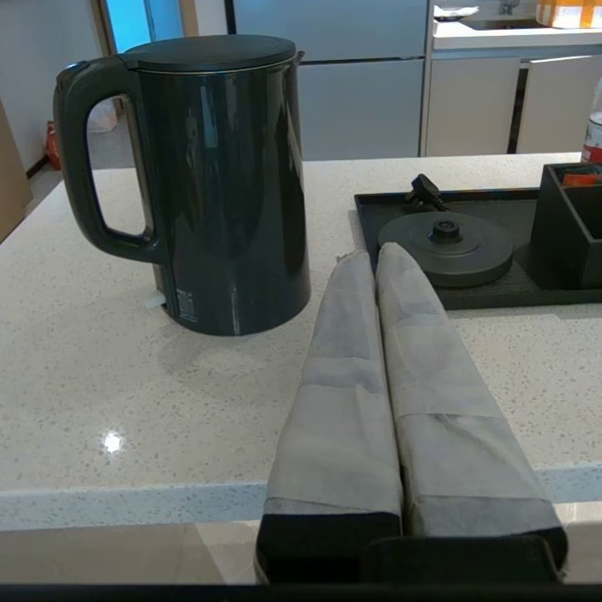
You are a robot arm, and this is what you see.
- Find the true width of the black kettle at pixel column 219, row 178. Roughly is fine.
- 0.18 m
- Can you measure the kettle tray at pixel column 544, row 281 to the black kettle at pixel column 219, row 178? Roughly is fine.
- 0.33 m
